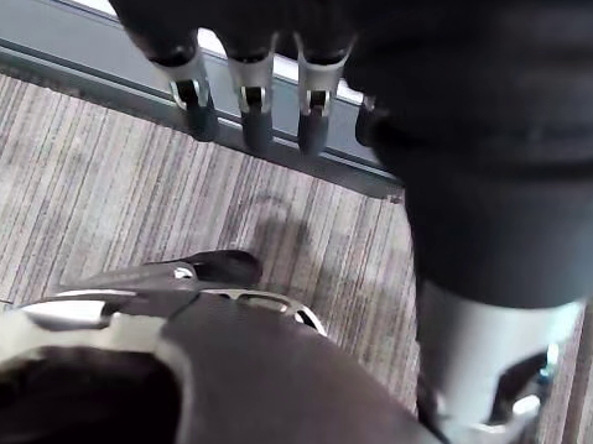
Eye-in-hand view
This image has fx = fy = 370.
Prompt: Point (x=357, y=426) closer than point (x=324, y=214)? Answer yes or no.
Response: Yes.

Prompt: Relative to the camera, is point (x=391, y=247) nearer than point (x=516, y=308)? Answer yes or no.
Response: No.

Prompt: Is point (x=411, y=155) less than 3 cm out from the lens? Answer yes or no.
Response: No.

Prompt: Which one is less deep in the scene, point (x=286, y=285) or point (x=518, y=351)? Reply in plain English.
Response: Looks like point (x=518, y=351).

